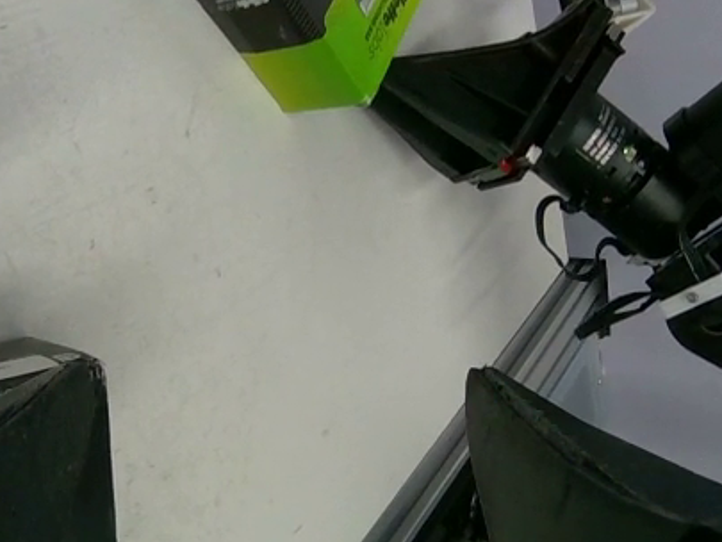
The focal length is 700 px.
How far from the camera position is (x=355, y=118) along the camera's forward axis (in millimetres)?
417

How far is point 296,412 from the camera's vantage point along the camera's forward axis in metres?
0.40

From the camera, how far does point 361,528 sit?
0.46 meters

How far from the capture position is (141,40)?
29.5 centimetres

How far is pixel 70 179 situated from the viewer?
27.2 centimetres

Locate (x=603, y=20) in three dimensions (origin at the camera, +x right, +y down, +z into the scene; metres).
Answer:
(0.125, -0.129, 0.377)

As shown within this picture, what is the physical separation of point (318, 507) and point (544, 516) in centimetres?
33.7

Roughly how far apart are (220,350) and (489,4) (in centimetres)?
34.8

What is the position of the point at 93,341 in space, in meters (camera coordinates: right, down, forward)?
(-0.112, 0.030, 0.286)

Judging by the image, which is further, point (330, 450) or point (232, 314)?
point (330, 450)

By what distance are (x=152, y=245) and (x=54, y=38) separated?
0.09m

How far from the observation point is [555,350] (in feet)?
2.28

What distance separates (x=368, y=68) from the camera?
334 millimetres

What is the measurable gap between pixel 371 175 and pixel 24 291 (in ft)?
0.76

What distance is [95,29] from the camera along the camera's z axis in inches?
10.89

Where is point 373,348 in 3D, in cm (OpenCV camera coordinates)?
(0.7, 5.0, 45.1)

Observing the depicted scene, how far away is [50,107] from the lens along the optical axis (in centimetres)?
26.3

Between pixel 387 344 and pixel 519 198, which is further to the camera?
pixel 519 198

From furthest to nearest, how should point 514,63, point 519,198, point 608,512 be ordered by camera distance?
point 519,198
point 514,63
point 608,512

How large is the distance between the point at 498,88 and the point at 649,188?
0.333ft

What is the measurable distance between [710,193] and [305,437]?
0.840ft

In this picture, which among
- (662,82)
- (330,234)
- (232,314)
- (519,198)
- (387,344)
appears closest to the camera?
(232,314)

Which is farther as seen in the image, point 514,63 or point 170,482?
point 514,63
